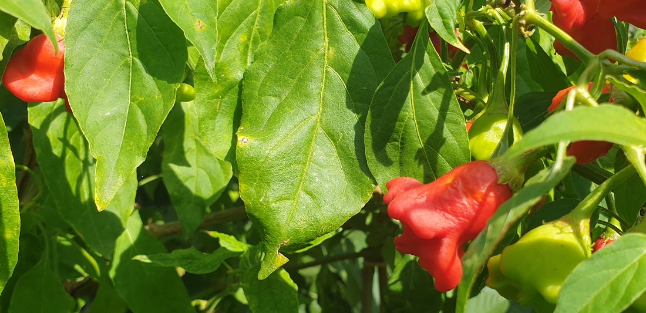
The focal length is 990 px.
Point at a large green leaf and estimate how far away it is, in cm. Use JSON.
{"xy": [416, 120], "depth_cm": 47.1}
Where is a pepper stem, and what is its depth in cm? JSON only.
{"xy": [594, 202], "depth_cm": 40.8}
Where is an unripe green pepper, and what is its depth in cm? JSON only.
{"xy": [538, 264], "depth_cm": 39.4}
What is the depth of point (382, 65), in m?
0.487
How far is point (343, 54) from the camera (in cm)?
48.7
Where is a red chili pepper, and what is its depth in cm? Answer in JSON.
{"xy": [444, 216], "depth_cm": 41.3}
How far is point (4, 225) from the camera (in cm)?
44.8
